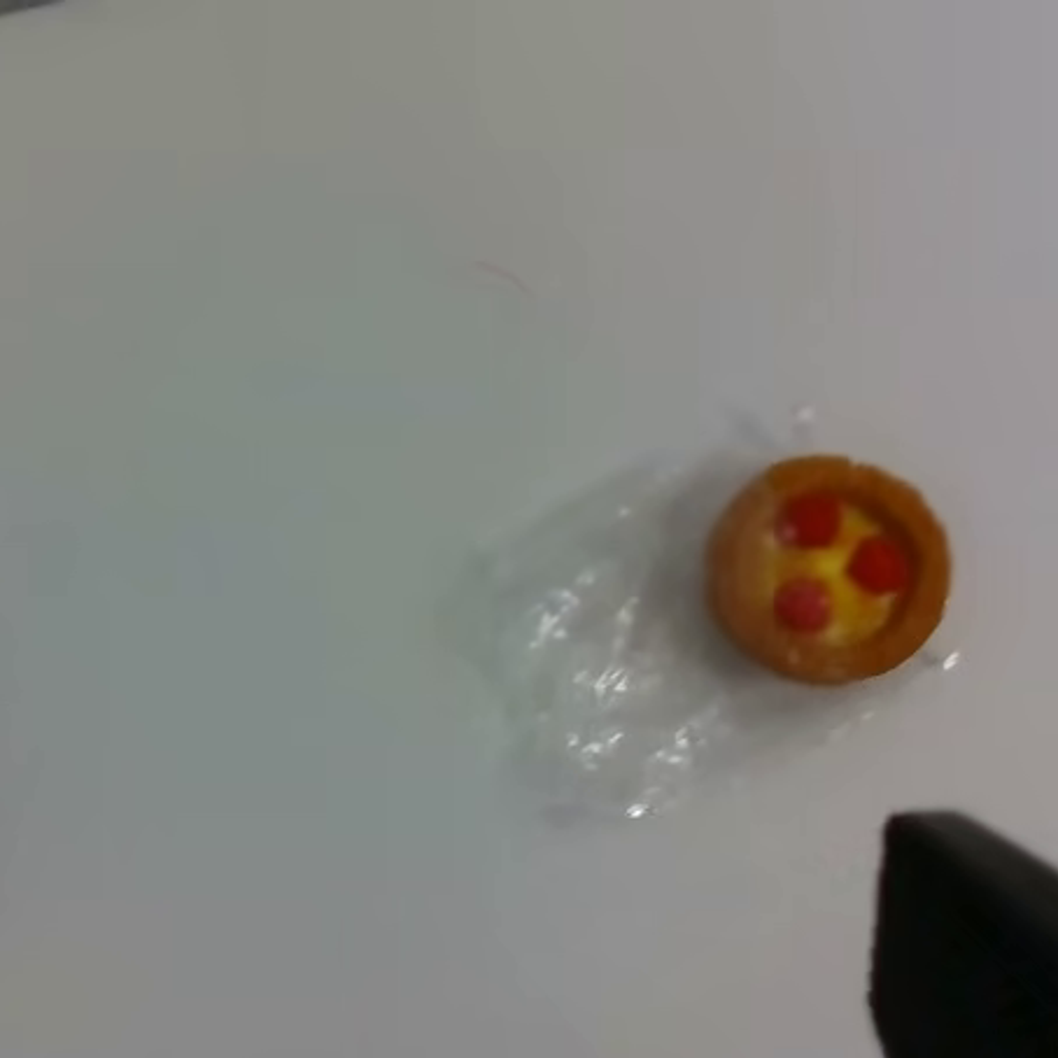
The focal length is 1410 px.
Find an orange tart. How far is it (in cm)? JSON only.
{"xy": [830, 565], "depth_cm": 44.6}
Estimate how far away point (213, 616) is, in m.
0.499
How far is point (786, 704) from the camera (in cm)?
45.9
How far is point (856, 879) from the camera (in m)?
0.440
